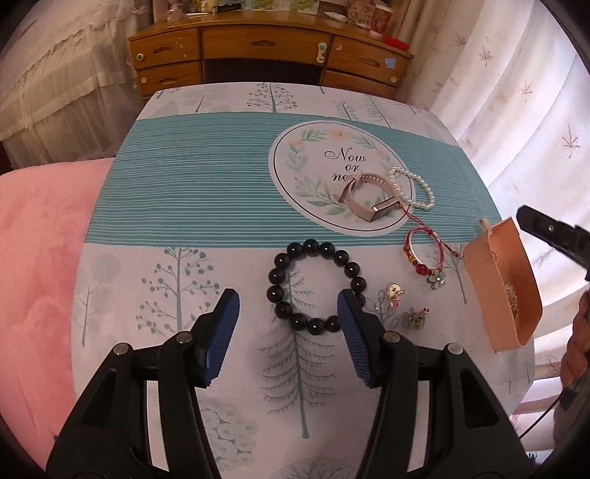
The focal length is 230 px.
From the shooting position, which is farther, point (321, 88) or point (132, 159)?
point (321, 88)

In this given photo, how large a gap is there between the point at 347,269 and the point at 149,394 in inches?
8.59

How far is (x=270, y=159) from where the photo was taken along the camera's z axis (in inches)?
10.64

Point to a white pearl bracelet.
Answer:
[412,186]

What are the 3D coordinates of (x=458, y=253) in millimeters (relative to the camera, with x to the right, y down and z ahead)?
(226, 29, 240)

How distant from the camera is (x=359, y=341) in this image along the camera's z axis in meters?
0.073

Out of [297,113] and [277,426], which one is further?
[297,113]

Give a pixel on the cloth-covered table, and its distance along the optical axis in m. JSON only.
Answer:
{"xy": [184, 184], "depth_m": 0.238}

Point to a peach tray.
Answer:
(503, 285)

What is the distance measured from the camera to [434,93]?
549 millimetres

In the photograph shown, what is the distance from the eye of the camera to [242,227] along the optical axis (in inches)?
8.71

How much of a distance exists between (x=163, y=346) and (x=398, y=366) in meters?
0.080

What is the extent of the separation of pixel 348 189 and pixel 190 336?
21.4 centimetres

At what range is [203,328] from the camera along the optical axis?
8.0cm

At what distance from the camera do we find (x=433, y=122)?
412 mm

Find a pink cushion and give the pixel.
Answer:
(37, 258)

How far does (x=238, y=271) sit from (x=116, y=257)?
13.5 centimetres

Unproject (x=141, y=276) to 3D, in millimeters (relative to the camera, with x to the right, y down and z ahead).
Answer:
(-142, 44, 182)

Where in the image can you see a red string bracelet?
(425, 254)

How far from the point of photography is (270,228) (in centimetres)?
22.4

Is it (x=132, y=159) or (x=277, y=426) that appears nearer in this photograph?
(x=277, y=426)

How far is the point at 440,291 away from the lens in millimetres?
211

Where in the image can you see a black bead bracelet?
(316, 286)
